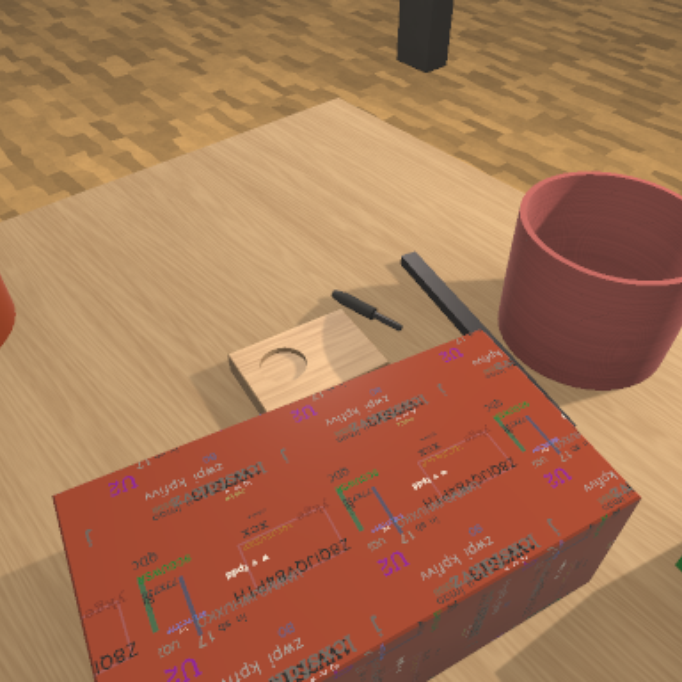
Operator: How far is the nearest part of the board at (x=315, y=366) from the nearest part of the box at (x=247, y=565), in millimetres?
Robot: around 36 millimetres
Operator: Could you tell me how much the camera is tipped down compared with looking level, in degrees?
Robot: around 45 degrees
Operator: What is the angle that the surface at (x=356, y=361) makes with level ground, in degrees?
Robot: around 0 degrees
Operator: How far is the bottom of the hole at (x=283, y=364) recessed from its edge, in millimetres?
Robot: around 3 millimetres
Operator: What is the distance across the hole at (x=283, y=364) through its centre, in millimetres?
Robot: around 23 millimetres
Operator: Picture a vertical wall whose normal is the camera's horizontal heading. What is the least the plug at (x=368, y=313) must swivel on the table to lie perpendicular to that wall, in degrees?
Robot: around 52 degrees
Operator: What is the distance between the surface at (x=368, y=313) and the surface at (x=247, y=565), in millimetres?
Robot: around 182 millimetres
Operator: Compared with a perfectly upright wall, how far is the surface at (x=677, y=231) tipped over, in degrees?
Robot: around 0 degrees
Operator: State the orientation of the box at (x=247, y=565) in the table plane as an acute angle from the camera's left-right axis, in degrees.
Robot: around 27 degrees
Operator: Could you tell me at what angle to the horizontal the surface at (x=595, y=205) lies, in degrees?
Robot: around 89 degrees
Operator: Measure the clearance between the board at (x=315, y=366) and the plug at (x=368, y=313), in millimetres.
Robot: around 10 millimetres
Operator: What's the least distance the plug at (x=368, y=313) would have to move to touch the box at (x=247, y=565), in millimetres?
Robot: around 64 millimetres
